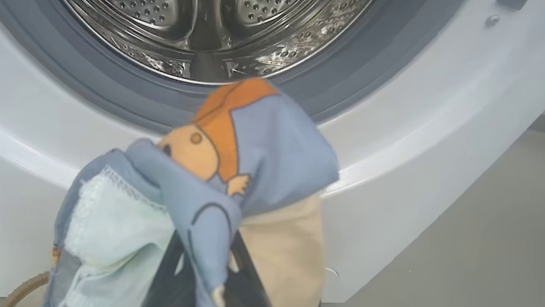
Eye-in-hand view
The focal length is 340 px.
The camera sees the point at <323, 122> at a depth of 29.0 cm.
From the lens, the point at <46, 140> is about 22.5 cm away.
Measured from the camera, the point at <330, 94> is 27.6 cm away.
